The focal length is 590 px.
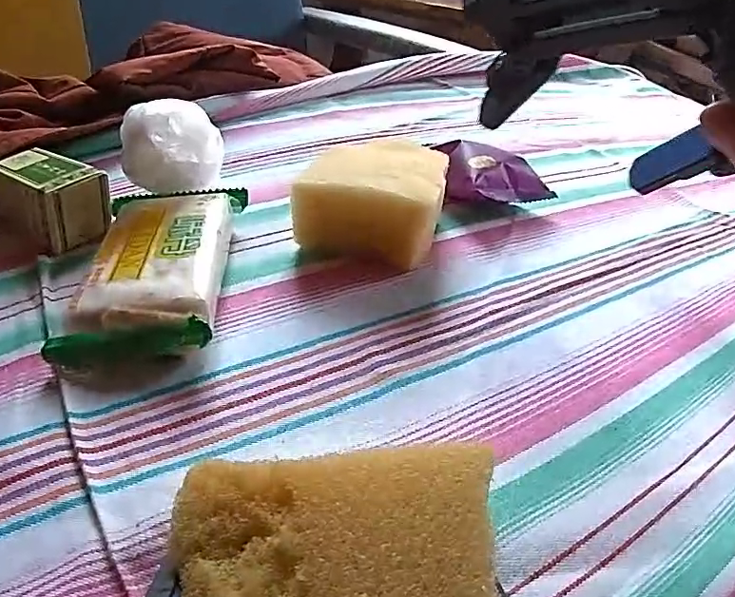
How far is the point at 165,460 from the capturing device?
0.469ft

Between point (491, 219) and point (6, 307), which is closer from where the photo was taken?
point (6, 307)

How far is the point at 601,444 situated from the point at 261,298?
127 mm

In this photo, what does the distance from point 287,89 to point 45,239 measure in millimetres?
235

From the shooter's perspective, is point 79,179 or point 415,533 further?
point 79,179

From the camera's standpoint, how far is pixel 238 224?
261mm

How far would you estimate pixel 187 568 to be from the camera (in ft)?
0.292

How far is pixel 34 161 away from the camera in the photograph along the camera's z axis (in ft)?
0.816

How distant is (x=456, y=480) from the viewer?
0.319 feet

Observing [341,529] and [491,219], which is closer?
[341,529]

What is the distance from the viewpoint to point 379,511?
0.092 meters

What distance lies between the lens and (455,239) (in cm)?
26.1

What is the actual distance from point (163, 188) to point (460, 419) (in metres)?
0.161

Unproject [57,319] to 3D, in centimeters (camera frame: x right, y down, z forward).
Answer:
(-11.1, 0.4, 19.1)

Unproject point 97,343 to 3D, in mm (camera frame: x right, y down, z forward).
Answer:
(-83, 12, 168)

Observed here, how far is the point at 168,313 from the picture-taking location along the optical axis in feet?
0.567

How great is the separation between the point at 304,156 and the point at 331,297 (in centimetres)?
14.8
